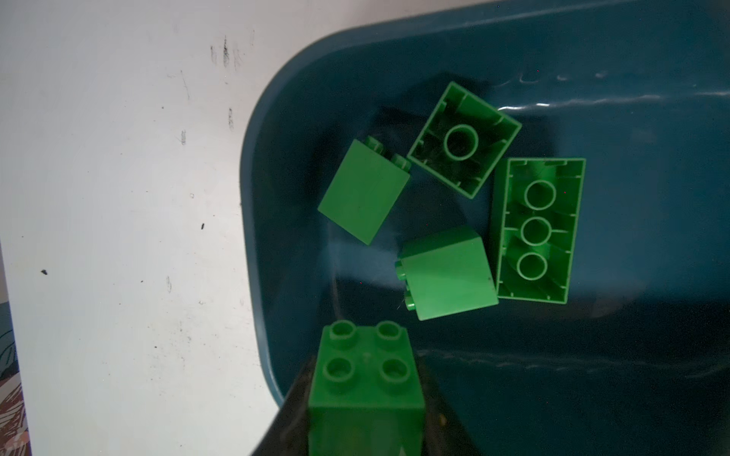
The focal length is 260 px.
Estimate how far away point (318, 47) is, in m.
0.087
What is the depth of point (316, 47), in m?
0.087
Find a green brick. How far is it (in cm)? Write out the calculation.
Location: (366, 396)
Opposite edges: (311, 388), (420, 388)
Size in the image = 420 - 311 = 109 px
Physical size ≈ 3.0 cm
Depth = focal length * physical size / size in the image = 260 * 3.0 / 109 = 7.2 cm
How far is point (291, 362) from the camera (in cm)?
12.3
